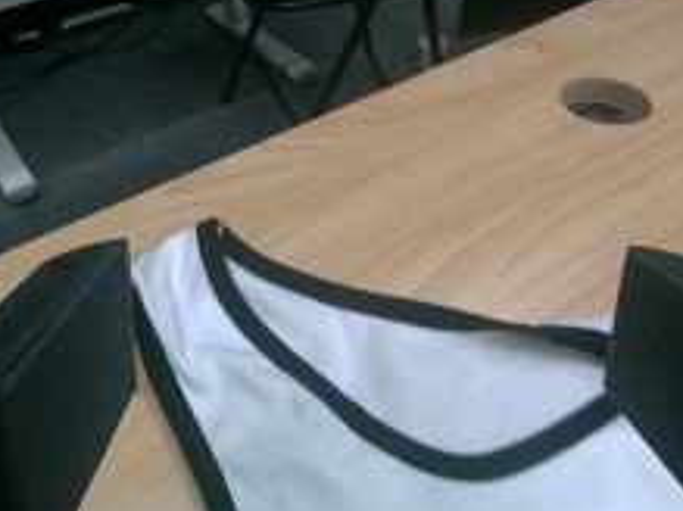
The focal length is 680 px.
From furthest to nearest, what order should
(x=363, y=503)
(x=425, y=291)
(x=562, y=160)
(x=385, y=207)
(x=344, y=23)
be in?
(x=344, y=23) > (x=562, y=160) > (x=385, y=207) > (x=425, y=291) > (x=363, y=503)

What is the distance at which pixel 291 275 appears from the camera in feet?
0.929

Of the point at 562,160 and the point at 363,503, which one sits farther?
the point at 562,160

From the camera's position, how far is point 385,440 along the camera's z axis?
0.745 ft

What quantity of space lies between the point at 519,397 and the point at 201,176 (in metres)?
0.188

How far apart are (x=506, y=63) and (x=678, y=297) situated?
0.354m

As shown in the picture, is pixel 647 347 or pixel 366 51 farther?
pixel 366 51

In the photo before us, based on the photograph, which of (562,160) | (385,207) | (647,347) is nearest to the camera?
(647,347)

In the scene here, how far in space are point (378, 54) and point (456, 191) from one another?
5.013ft

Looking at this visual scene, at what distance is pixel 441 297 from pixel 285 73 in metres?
1.479

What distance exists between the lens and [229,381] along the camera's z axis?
245 millimetres

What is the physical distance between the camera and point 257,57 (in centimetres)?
162.0

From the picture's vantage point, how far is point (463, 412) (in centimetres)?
23.7

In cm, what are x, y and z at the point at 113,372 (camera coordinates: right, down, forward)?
(-3.1, 1.6, 9.0)

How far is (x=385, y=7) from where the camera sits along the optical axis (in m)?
1.962

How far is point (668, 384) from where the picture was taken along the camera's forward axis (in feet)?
0.296

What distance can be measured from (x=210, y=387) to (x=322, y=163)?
145 mm

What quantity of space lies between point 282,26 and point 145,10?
46.1 centimetres

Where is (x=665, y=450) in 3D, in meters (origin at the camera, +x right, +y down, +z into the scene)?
(0.042, 0.025, 0.091)

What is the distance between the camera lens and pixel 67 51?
6.052ft

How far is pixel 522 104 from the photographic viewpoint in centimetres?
38.3

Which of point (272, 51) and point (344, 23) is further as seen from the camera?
point (344, 23)

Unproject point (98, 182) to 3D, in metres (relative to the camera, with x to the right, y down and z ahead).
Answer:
(-0.529, -0.159, 1.440)
